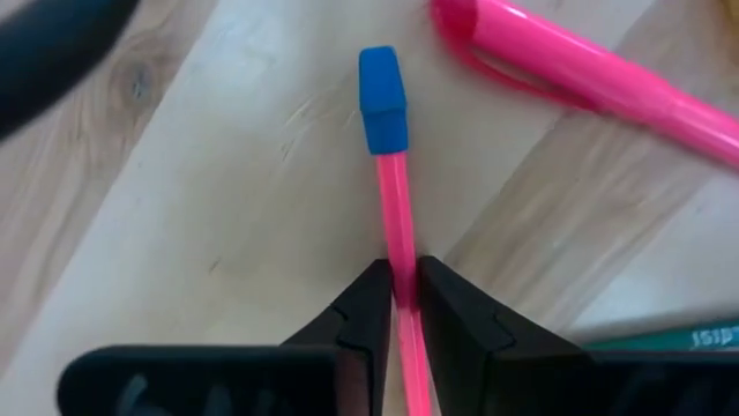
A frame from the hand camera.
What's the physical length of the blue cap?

~2.4 cm.

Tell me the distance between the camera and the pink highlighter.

~8.0 cm.

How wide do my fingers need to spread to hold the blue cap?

~1.1 cm.

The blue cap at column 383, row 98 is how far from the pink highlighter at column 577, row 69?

~4.2 cm.

